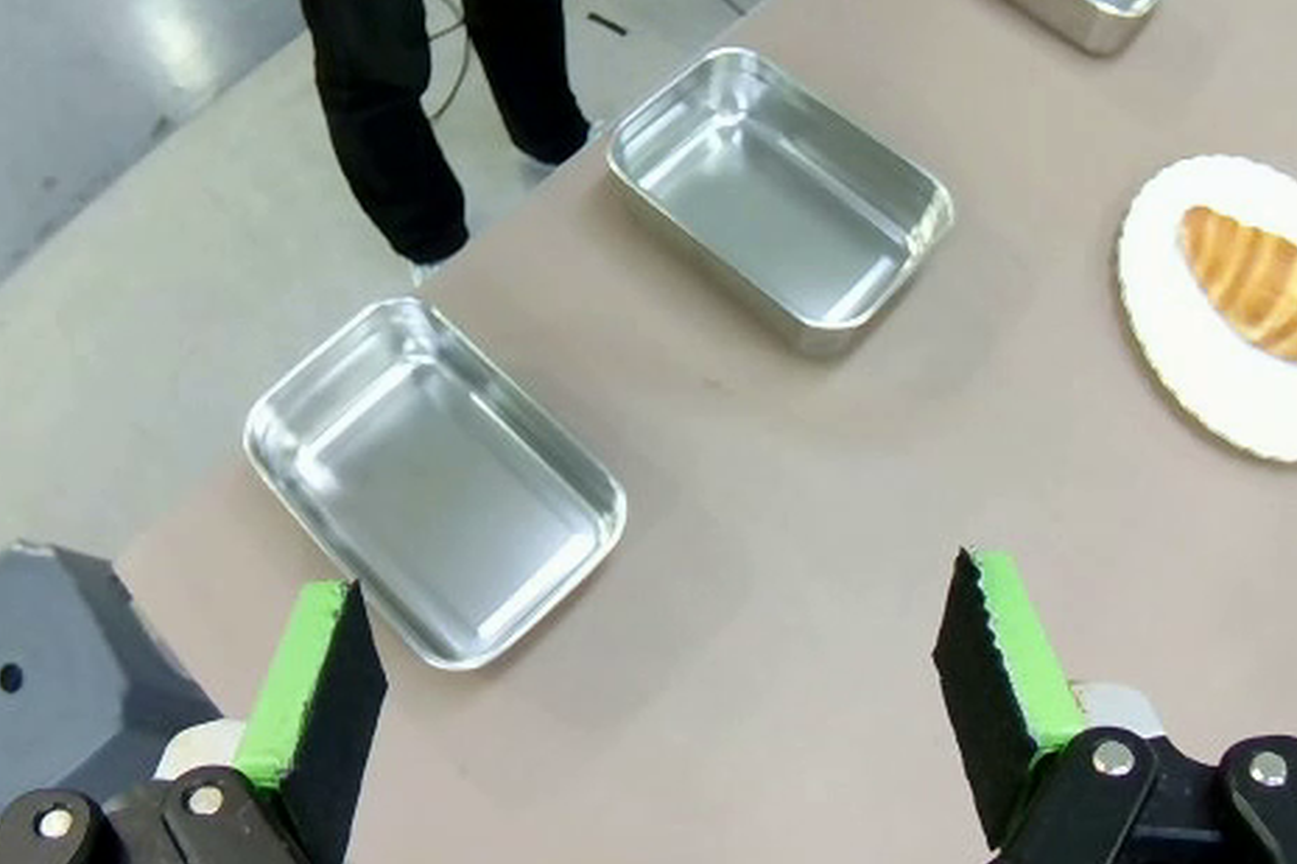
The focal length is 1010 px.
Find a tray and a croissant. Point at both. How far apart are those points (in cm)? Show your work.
Tray: at (448, 493), depth: about 53.9 cm
Croissant: at (1256, 275), depth: about 54.3 cm
Gap in the image plane: about 51.3 cm
Depth gap = 54.3 - 53.9 = 0.4 cm
Total distance = sqrt(gap in the image plane^2 + depth gap^2) = sqrt(51.3^2 + 0.4^2) = 51.3 cm
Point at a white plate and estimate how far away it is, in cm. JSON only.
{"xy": [1267, 406], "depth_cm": 52.1}
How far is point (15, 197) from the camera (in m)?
1.839
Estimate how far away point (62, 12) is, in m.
2.079
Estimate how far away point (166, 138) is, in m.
1.872
